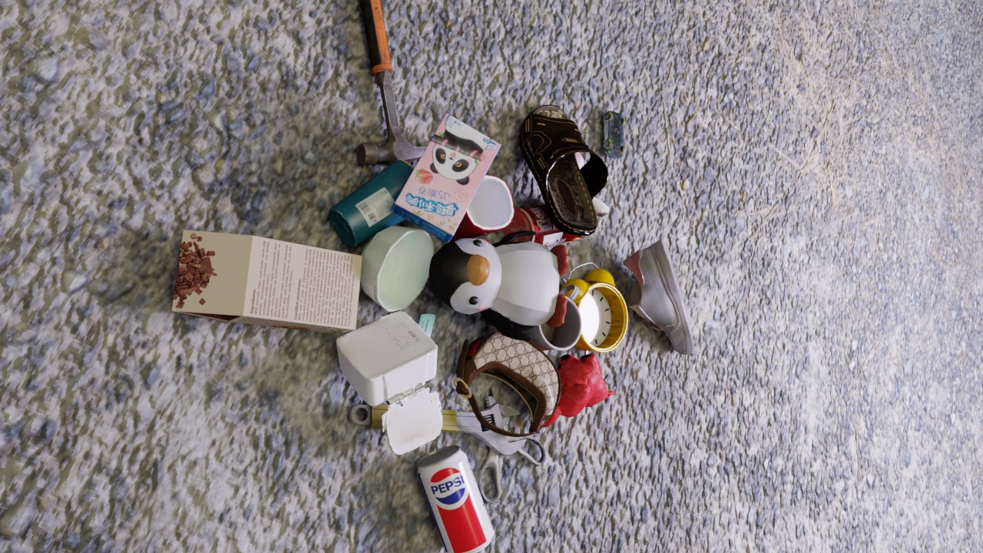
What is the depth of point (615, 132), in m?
1.234
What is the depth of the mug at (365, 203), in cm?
94.9
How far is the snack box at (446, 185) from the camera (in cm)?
93.3
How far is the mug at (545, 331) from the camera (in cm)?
108.5
